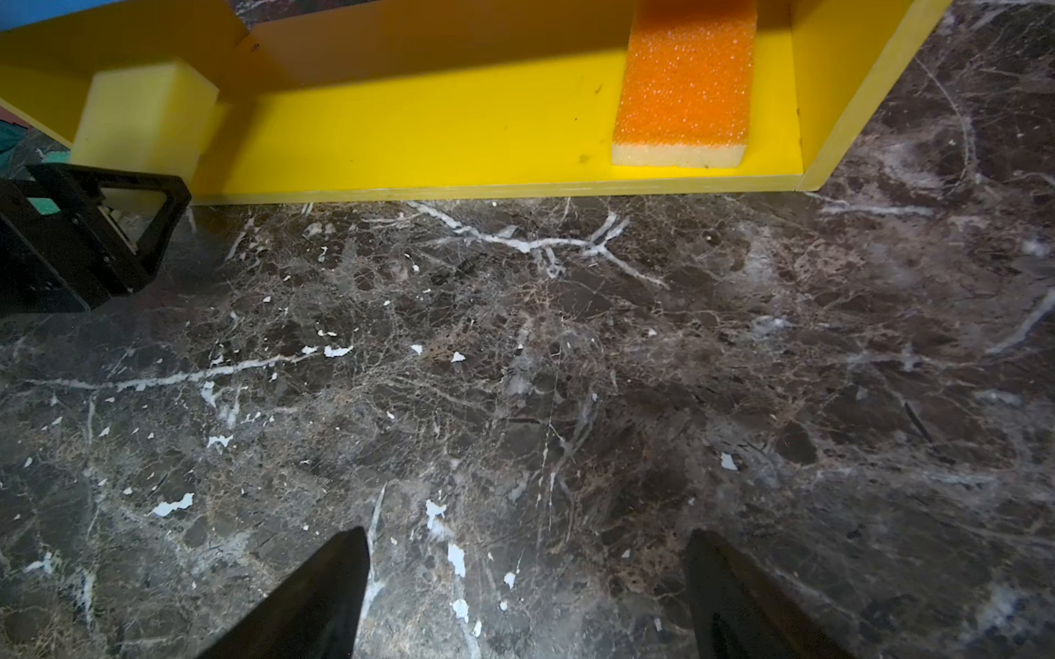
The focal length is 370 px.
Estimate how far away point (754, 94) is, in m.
0.217
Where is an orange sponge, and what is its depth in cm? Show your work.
Location: (686, 85)
Edge pixels: (623, 78), (751, 87)
Apparent size = √((751 - 623)² + (87 - 78)²) = 128 px
True size ≈ 6.8 cm
Distance from the camera = focal length × true size / apparent size = 370 × 6.8 / 128 = 19.7 cm
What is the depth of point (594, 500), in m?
0.180
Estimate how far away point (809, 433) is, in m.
0.169
